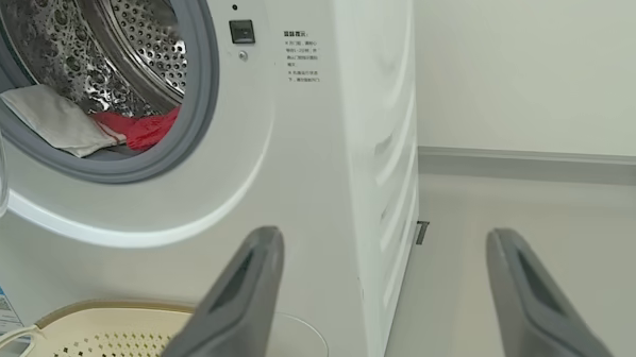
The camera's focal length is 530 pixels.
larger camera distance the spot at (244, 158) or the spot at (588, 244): spot at (588, 244)
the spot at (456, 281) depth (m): 0.80
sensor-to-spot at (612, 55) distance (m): 0.92
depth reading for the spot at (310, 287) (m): 0.57
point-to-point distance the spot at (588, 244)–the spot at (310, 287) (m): 0.54
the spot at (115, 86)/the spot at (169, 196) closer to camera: spot at (169, 196)
